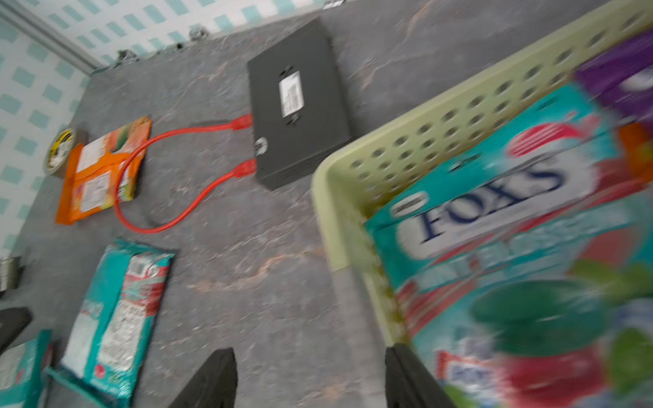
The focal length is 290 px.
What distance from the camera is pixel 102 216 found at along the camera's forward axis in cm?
42.1

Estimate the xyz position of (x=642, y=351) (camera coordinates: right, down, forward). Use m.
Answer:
(0.118, 0.052, 0.116)

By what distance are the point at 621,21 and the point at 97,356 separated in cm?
48.7

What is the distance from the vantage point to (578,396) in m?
0.123

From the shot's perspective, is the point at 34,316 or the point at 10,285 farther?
the point at 10,285

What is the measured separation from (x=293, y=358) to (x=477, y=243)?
0.543 ft

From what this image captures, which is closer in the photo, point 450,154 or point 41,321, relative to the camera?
point 450,154

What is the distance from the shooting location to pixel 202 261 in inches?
12.25

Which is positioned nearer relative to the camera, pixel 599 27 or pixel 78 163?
pixel 599 27

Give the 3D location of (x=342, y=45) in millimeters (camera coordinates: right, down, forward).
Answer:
(16, -166, 328)

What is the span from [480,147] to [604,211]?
6.5 cm

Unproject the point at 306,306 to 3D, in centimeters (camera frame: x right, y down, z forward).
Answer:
(-1.8, 8.2, 24.7)

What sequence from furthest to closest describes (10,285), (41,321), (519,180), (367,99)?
(10,285) → (41,321) → (367,99) → (519,180)

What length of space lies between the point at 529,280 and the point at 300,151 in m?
0.193

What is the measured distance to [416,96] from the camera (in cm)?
27.0

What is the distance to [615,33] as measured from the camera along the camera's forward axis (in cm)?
15.7

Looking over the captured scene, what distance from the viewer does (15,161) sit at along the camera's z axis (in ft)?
1.812

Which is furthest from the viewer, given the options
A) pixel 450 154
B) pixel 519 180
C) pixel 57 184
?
pixel 57 184

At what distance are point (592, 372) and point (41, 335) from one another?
0.529 meters

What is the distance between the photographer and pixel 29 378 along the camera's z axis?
0.332 meters

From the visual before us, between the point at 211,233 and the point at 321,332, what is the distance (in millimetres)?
165

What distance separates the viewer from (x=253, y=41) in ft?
1.315

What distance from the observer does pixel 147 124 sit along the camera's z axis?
0.438 m
